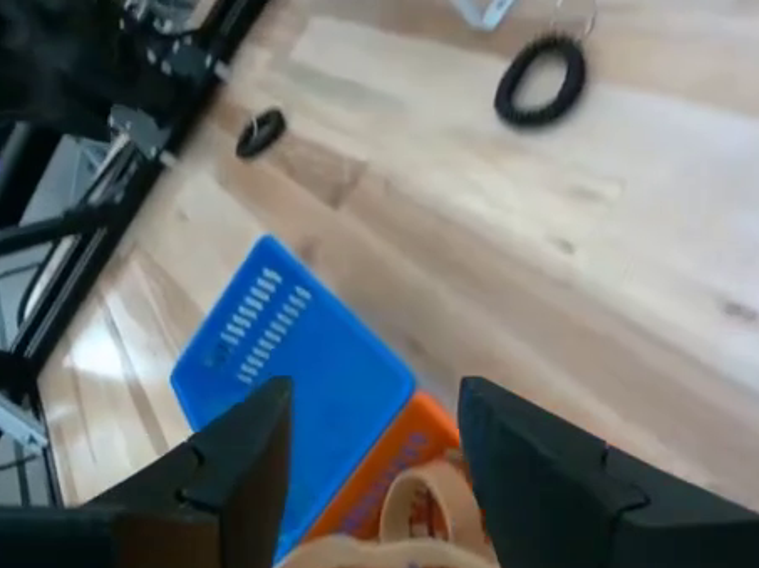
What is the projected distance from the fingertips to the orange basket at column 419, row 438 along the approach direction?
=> 0.103 meters
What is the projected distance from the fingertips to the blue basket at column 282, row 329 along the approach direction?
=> 0.238 meters
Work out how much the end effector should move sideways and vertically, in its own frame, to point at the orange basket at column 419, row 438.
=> right by 0.029 meters, down by 0.080 meters
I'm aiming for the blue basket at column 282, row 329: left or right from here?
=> left
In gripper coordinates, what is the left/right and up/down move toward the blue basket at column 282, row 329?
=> left by 0.041 meters, down by 0.086 meters
